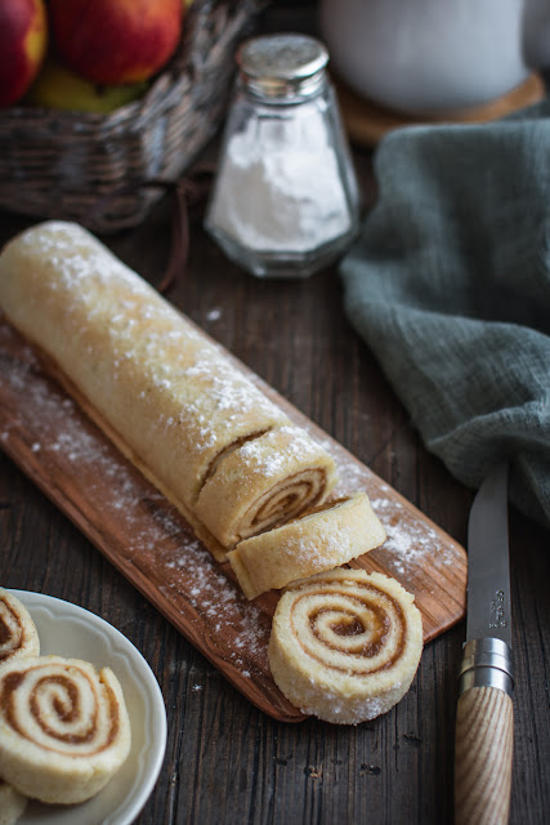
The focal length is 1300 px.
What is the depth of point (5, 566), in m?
0.61
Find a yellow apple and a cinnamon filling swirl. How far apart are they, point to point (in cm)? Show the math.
Yellow apple: at (79, 92), depth ≈ 72.1 cm
Cinnamon filling swirl: at (345, 645), depth ≈ 54.6 cm
Offset across the image ≈ 30.9 cm
Depth offset = 72.1 - 54.6 = 17.5 cm
Total distance = sqrt(offset across the image^2 + depth offset^2) = sqrt(30.9^2 + 17.5^2) = 35.5 cm
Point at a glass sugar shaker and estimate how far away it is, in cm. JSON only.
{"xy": [282, 163], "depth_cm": 71.0}
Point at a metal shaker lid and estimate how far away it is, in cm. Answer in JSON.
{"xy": [282, 65], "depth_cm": 69.3}
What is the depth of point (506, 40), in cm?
76.0
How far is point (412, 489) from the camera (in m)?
0.65
